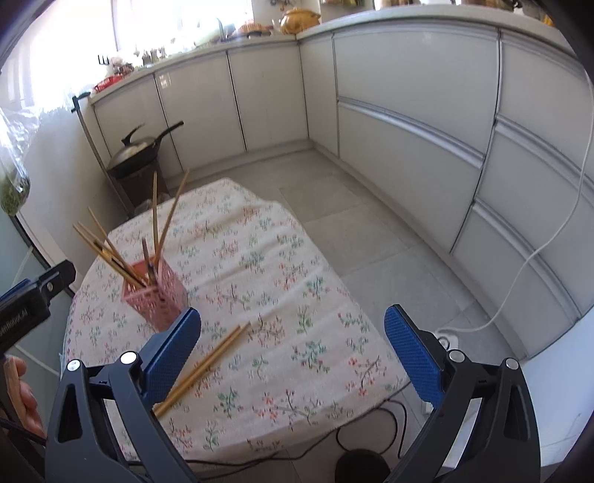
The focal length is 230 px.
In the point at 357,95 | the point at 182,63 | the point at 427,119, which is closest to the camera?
the point at 427,119

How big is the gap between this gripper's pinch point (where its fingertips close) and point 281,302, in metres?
0.23

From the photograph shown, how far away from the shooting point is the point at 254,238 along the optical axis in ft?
1.53

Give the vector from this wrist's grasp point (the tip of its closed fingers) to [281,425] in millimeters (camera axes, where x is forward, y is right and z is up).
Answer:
(88, -16, -183)

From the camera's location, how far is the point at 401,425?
14.28 inches

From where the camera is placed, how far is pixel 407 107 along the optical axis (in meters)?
0.54

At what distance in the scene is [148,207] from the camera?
0.83 metres

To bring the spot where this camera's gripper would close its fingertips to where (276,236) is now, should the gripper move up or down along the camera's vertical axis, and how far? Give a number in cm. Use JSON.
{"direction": "up", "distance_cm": 5.4}

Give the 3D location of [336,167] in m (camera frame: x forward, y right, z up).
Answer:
(1.226, 0.247, 0.445)

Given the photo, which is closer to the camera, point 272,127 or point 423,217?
point 423,217

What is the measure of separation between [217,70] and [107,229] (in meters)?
1.00

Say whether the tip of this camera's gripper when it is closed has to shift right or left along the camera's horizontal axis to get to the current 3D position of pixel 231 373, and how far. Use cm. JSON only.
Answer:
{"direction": "left", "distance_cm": 8.7}

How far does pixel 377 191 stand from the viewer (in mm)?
947

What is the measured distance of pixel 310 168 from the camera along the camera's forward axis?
48.85 inches

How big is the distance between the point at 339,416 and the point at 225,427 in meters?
0.15

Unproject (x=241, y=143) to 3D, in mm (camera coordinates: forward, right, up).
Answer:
(1262, -309, 613)

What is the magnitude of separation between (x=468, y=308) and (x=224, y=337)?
68.7 cm

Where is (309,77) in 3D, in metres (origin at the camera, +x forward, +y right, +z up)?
(1.007, 0.091, 0.923)

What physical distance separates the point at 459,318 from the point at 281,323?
0.56m

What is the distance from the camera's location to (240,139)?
4.058ft

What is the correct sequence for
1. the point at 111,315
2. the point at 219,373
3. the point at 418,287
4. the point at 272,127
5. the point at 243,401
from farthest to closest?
1. the point at 272,127
2. the point at 418,287
3. the point at 111,315
4. the point at 219,373
5. the point at 243,401

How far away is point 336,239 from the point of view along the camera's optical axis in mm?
820

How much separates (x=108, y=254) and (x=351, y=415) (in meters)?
0.42

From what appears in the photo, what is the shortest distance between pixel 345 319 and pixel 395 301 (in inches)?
14.60

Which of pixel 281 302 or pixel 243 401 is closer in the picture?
pixel 243 401

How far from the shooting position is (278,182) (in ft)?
3.82

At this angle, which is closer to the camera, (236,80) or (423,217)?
(423,217)
